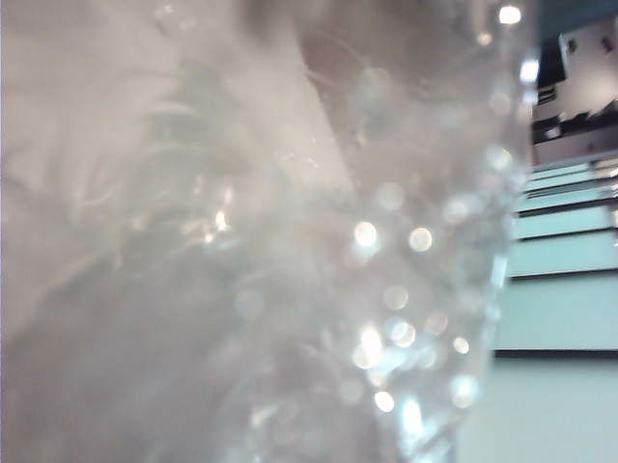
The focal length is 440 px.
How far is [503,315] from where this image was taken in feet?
8.624

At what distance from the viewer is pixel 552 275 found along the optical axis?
9.975ft

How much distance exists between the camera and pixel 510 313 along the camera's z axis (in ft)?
8.656

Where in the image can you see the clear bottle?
(291, 251)
